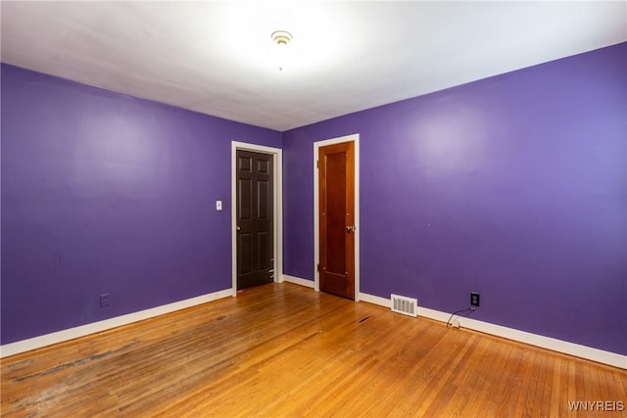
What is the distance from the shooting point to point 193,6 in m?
1.72

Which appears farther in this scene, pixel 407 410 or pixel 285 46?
pixel 285 46

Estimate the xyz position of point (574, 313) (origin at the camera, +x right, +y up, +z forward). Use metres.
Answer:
(2.24, -0.90, 2.38)

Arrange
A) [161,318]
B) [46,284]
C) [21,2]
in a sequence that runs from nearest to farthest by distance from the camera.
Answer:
[21,2], [46,284], [161,318]

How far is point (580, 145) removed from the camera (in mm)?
2350

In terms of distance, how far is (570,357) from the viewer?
2.36 m

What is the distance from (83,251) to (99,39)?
2.01 m

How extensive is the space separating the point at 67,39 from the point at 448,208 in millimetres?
3681

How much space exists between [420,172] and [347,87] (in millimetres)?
1290

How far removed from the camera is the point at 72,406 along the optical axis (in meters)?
1.85

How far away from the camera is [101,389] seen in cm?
203

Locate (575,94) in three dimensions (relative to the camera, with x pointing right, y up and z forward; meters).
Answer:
(2.23, 0.98, 2.37)

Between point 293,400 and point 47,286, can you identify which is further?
point 47,286

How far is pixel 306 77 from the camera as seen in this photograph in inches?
107

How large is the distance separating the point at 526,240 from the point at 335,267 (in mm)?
2287

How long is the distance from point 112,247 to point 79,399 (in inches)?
60.2

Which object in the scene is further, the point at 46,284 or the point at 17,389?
the point at 46,284

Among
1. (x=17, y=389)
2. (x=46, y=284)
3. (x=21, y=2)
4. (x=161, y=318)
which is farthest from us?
(x=161, y=318)

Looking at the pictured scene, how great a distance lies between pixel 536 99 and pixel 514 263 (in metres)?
1.54

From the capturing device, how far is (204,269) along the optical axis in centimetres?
378

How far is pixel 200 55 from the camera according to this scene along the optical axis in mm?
2283

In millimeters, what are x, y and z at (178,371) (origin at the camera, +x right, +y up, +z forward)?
(-1080, -1303, 2227)

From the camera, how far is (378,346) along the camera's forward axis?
2604 mm
